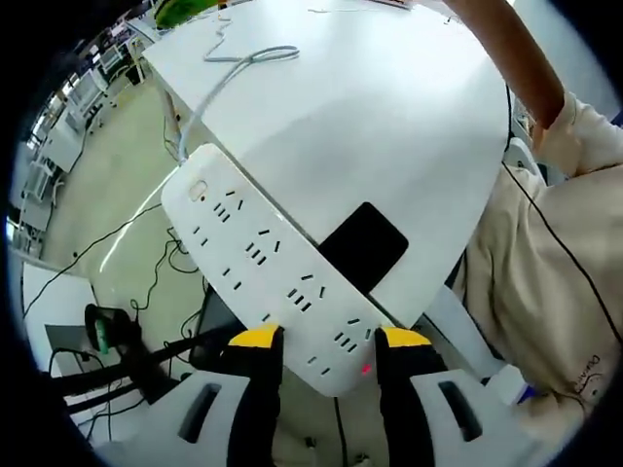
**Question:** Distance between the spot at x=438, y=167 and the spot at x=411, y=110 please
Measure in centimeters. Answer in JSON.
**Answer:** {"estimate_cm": 8.5}

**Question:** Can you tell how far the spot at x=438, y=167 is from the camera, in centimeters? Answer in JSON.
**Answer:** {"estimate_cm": 17.8}

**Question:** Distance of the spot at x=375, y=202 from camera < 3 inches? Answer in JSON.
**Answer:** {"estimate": false}

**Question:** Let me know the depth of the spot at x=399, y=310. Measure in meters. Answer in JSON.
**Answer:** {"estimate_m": 0.143}

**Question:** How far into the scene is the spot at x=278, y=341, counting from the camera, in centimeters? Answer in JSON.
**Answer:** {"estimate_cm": 9.7}

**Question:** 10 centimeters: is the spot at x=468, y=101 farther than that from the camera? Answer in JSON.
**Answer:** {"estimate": true}

